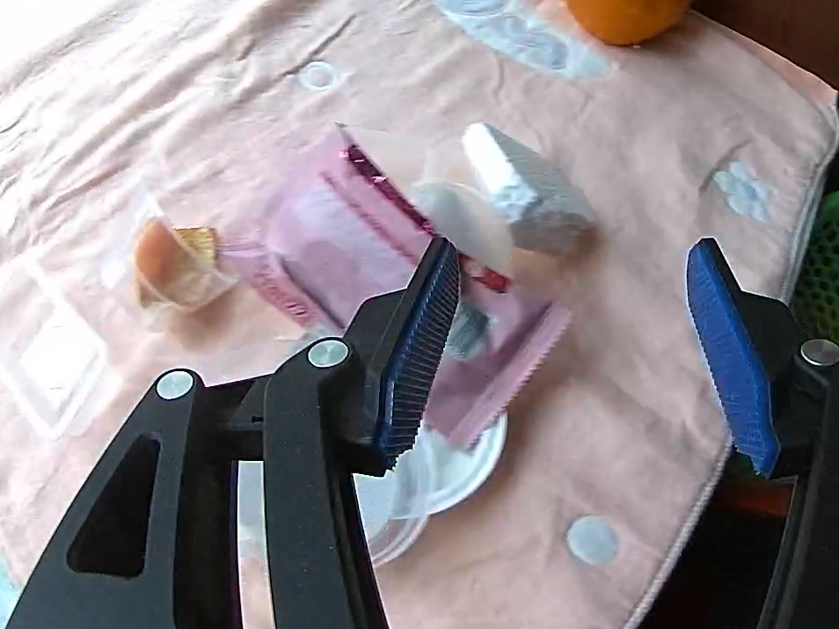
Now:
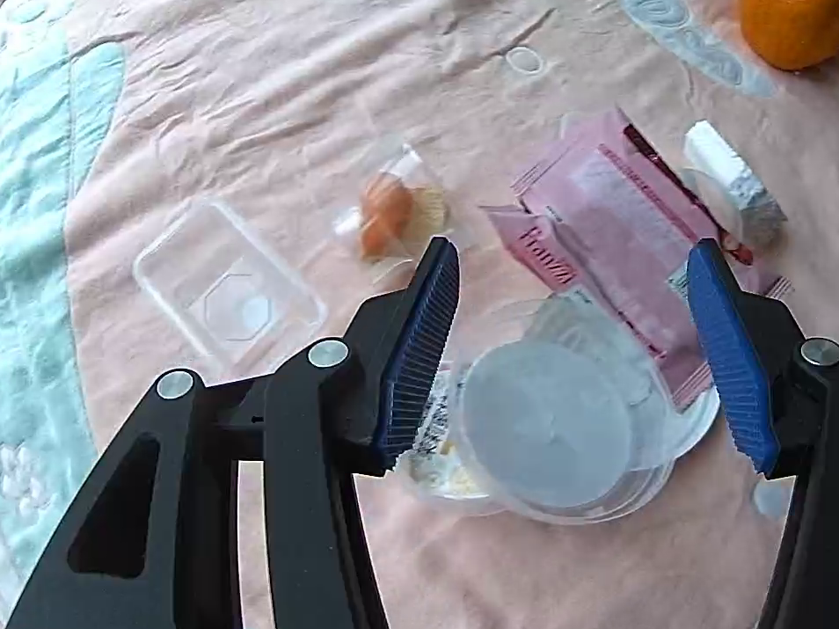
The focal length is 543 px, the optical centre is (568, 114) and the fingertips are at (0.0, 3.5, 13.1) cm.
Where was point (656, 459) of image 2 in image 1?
[422, 507]
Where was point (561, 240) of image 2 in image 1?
[292, 277]
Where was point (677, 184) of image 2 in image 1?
[403, 207]
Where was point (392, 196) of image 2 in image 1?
[153, 240]
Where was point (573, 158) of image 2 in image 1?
[299, 188]
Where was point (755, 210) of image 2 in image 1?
[535, 221]
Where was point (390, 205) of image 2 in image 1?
[145, 253]
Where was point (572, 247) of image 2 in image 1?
[304, 284]
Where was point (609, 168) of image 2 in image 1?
[329, 196]
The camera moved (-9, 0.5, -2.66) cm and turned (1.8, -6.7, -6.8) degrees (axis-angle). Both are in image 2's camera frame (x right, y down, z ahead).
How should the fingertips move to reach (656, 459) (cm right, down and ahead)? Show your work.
In image 1: (422, 507)
Lens distortion: too large to triangulate
Depth by eye ≈ 19.4 cm
Right of the camera ≈ 3.7 cm
Down from the camera ≈ 14.6 cm
Offset = (right, down, depth) - fingertips = (3.7, 14.6, 19.4) - (0.0, 3.5, 13.1) = (3.7, 11.1, 6.3) cm
Would the fingertips close on that exact spot? no
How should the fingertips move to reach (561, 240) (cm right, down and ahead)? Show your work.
In image 1: (292, 277)
Lens distortion: too large to triangulate
Depth by eye ≈ 22.3 cm
Right of the camera = (x - centre x) · depth / focal length = (561 - 568) · 22.3 / 543 = -0.3 cm
Down from the camera = (y - centre y) · depth / focal length = (240 - 114) · 22.3 / 543 = 5.2 cm
Offset = (right, down, depth) - fingertips = (-0.3, 5.2, 22.3) - (0.0, 3.5, 13.1) = (-0.3, 1.7, 9.2) cm
Would the fingertips close on that exact spot? no
